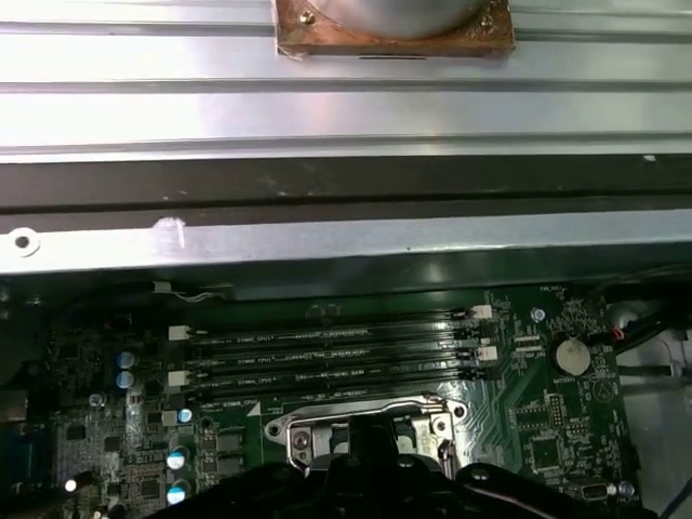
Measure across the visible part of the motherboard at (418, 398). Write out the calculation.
Real size ≈ 29.3 cm
Opposite edges: (56, 410), (620, 392)
Apparent size = √((620 − 56)² + (410 − 392)²) = 564 px
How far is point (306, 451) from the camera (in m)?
0.21
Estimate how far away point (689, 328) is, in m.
0.27
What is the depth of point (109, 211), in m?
0.07
